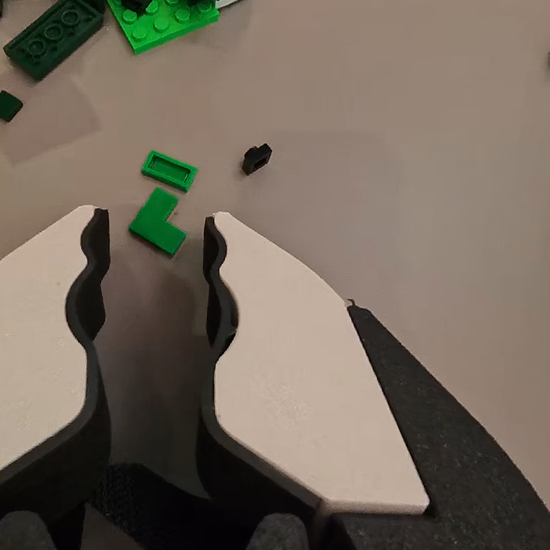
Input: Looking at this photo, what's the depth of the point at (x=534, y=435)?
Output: Its depth is about 15.5 centimeters.
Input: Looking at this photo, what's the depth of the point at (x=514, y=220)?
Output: Its depth is about 17.1 centimeters.
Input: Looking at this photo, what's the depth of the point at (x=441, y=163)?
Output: Its depth is about 17.2 centimeters.
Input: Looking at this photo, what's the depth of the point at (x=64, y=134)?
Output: Its depth is about 15.1 centimeters.
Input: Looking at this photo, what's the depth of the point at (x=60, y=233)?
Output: Its depth is about 10.4 centimeters.
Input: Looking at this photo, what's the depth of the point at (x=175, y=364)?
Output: Its depth is about 14.0 centimeters.
